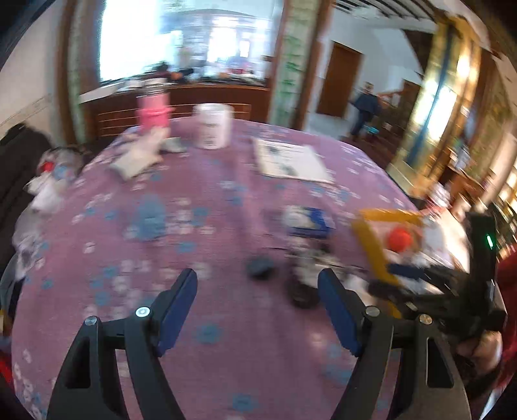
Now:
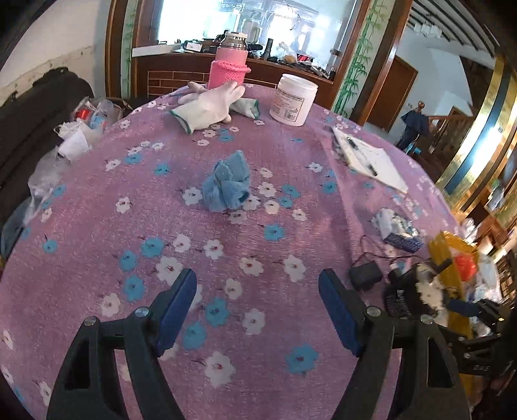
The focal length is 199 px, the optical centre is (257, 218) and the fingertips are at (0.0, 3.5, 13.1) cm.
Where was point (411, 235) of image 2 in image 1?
[318, 223]
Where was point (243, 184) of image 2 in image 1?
[155, 218]
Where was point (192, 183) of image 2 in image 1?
[131, 222]
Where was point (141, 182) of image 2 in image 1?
[98, 228]
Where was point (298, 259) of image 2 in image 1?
[204, 263]
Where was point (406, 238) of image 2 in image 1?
[307, 228]
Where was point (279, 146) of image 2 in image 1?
[197, 174]
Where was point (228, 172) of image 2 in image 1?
[146, 211]
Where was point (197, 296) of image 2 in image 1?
[138, 297]
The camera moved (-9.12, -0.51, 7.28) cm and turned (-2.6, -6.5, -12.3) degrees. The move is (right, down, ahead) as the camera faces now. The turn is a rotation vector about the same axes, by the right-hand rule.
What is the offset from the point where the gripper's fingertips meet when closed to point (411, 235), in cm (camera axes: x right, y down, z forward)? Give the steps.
Same point in image 1: (318, 223)
Lens distortion: too large to triangulate
Depth: about 21.8 cm
Right of the camera: about 21.8 cm
Down from the camera: about 2.5 cm
From the fingertips = (right, down, depth) - fingertips = (21.8, 2.5, 21.8) - (0.0, 3.5, 13.1) = (21.8, -1.0, 8.7) cm
Between the fingers? no
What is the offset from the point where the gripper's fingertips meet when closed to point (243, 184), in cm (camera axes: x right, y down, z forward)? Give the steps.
Same point in image 1: (155, 218)
Lens distortion: too large to triangulate
Depth: about 18.4 cm
Right of the camera = (x - centre x) * depth / focal length = (243 - 257) * 18.4 / 199 = -1.3 cm
Down from the camera = (y - centre y) * depth / focal length = (184 - 218) * 18.4 / 199 = -3.1 cm
From the fingertips = (right, down, depth) - fingertips = (-1.3, -3.1, 18.4) - (0.0, 3.5, 13.1) = (-1.3, -6.6, 5.3) cm
Between the fingers? no
